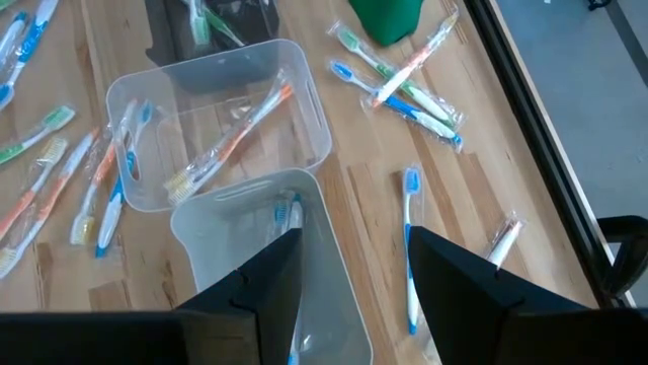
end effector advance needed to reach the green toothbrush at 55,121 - 281 mm.
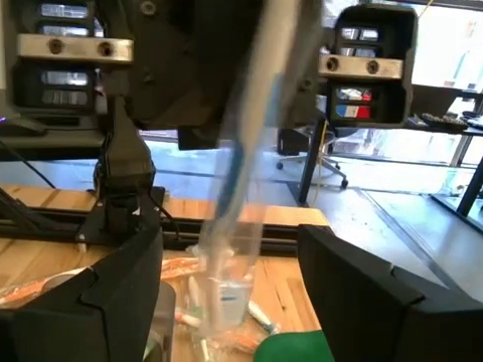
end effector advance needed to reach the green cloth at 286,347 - 176 mm.
